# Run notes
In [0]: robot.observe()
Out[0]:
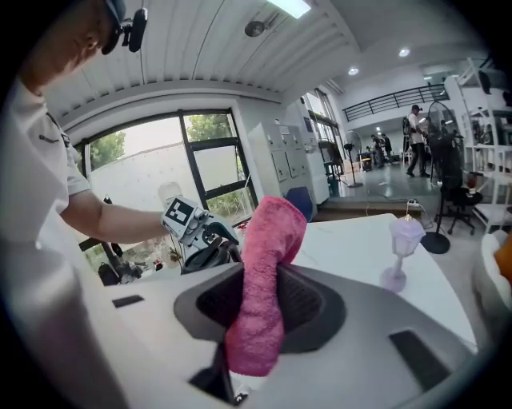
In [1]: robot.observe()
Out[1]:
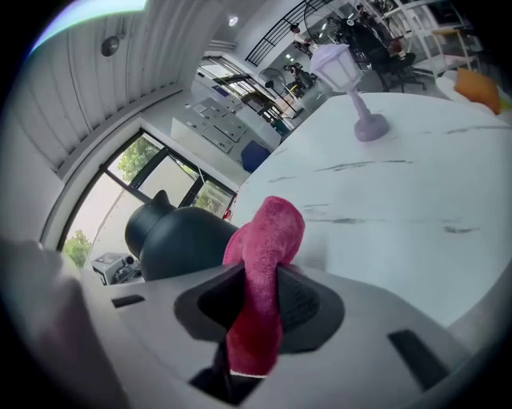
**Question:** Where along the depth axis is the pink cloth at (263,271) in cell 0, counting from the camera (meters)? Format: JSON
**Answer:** {"value_m": 0.09}

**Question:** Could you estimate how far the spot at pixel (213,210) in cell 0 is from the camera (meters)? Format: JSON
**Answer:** {"value_m": 1.91}

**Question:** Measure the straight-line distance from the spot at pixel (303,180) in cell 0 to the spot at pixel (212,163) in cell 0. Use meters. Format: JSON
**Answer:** {"value_m": 1.58}

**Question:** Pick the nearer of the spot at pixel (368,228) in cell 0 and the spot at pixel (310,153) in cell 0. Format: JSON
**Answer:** {"value": "spot at pixel (368,228) in cell 0"}

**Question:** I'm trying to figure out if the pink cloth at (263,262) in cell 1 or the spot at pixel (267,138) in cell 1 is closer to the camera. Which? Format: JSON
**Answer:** {"value": "pink cloth at (263,262) in cell 1"}

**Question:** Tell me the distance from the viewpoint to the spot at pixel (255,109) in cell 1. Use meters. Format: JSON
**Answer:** {"value_m": 2.87}

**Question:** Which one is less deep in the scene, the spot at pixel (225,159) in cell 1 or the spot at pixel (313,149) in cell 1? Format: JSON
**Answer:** {"value": "spot at pixel (313,149) in cell 1"}

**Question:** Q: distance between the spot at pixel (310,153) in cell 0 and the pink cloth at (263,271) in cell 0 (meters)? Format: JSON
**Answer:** {"value_m": 2.50}

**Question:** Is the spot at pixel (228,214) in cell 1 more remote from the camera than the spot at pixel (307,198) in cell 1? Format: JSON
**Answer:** {"value": true}

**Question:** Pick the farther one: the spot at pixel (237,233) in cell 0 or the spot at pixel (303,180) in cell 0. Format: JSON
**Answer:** {"value": "spot at pixel (303,180) in cell 0"}

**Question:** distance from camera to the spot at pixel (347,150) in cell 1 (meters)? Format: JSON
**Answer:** {"value_m": 0.21}

